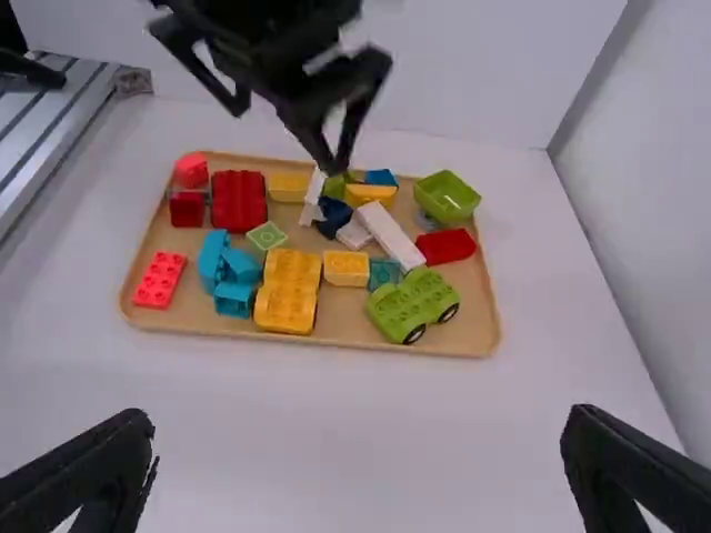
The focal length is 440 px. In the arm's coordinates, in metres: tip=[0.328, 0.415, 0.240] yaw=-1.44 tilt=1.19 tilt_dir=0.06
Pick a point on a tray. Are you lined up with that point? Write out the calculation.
Tray: pixel (223, 327)
Going straight down, the gripper lands: below the image
Gap right in the image ~ -0.085 m
Gap up in the image ~ 0.201 m
Image right, in the arm's axes = (cos(yaw), sin(yaw)) = (cos(-1.44), sin(-1.44)) = (0.130, -0.991)
Image up, in the arm's axes = (-sin(yaw), cos(yaw)) = (0.991, 0.130)
Move = gap right * image right + gap up * image up = -0.085 * (0.130, -0.991) + 0.201 * (0.991, 0.130) = (0.188, 0.110) m
Target = tip + move = (0.328, 0.415) + (0.188, 0.110) = (0.516, 0.525) m
Length of the move = sqrt(0.188**2 + 0.110**2) = 0.218 m
Lined up (within 0.02 m)? 0.218 >= 0.02, so no
